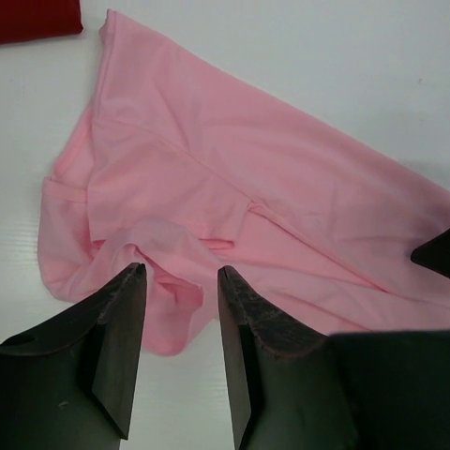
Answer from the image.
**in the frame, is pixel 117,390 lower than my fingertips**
yes

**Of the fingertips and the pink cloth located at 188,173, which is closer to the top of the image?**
the pink cloth located at 188,173

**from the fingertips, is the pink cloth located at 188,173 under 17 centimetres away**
no

